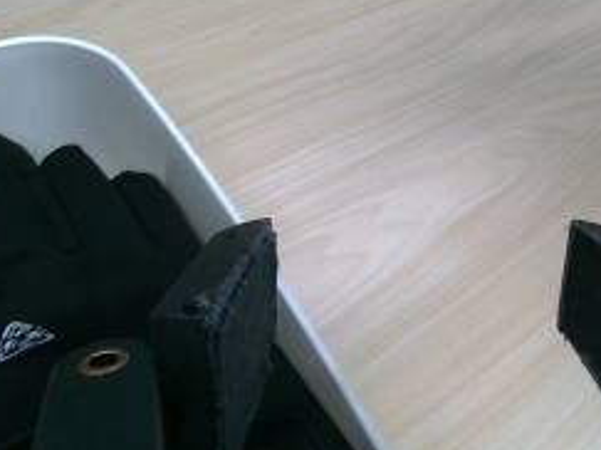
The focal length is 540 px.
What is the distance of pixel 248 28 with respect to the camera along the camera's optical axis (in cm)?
38.7

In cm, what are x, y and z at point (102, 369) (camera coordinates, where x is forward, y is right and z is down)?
(6.7, -2.3, 1.7)

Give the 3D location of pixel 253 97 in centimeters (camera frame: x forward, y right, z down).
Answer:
(35.2, -2.9, -8.2)

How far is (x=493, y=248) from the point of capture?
30.3 centimetres

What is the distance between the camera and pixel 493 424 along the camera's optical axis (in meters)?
0.25

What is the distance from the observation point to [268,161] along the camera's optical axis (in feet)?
1.07

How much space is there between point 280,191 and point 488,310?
0.441 ft

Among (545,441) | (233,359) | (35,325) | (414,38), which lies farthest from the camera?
(414,38)

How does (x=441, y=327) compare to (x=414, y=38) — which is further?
(x=414, y=38)

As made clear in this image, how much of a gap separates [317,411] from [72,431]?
0.391ft

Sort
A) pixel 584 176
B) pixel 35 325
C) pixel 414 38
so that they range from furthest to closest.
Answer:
pixel 414 38
pixel 584 176
pixel 35 325

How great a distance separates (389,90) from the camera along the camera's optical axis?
1.197 feet

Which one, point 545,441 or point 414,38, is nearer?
point 545,441

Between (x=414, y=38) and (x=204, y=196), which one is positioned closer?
(x=204, y=196)

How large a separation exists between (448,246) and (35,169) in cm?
20.6

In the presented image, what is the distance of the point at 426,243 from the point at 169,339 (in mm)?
248

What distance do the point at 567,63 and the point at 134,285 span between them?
0.37 metres

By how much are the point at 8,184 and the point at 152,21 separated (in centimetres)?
22.0

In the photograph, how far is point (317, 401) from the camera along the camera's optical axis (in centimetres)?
17.2

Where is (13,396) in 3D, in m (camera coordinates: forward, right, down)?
(0.159, -0.078, 0.047)

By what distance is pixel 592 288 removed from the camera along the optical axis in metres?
0.09

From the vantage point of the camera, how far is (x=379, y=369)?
10.33 inches

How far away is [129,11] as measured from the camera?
0.39 m
